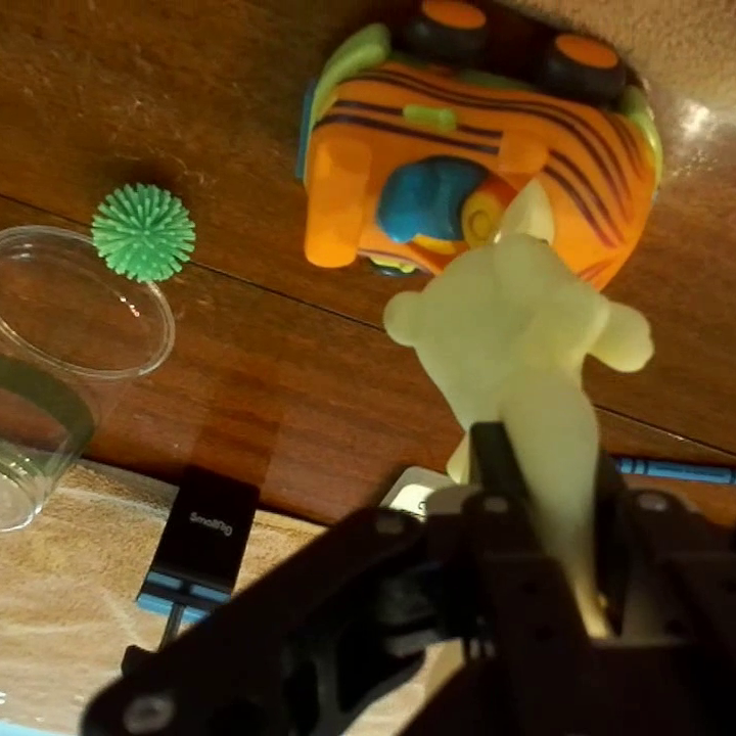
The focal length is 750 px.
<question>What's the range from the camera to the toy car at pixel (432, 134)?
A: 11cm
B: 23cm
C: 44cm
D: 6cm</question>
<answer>B</answer>
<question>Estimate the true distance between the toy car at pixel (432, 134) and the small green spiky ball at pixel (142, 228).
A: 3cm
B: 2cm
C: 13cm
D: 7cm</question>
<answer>C</answer>
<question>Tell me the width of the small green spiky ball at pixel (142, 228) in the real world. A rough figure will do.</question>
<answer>4cm.</answer>
